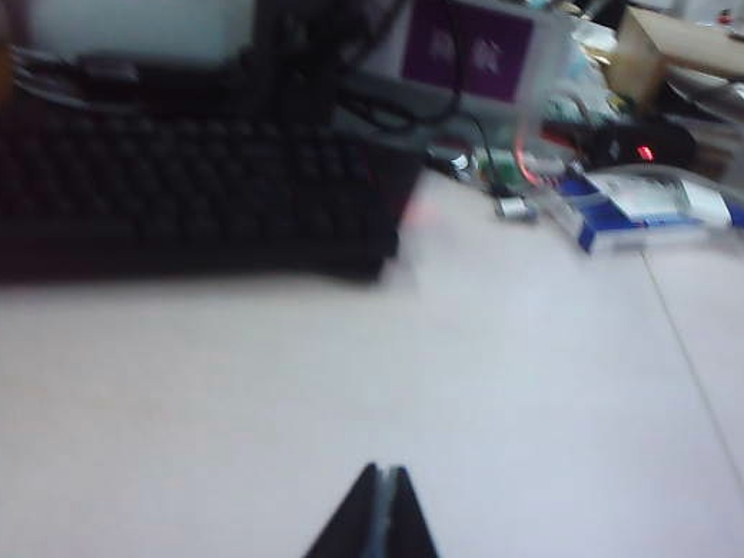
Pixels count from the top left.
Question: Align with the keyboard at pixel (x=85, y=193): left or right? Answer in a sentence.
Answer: To bring the tool in line with the keyboard at pixel (x=85, y=193), nudge it left.

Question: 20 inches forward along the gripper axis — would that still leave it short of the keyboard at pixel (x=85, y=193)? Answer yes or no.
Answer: No.

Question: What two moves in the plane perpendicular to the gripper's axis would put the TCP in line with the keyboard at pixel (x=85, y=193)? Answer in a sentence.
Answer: In the gripper's own frame, pointing the fingers straight at the keyboard at pixel (x=85, y=193) calls for a shift of 8.7 inches to the left and 4.2 inches down.

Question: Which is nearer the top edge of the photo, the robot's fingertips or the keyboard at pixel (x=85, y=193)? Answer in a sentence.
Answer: The keyboard at pixel (x=85, y=193) is nearer the top of the photo than the robot's fingertips.

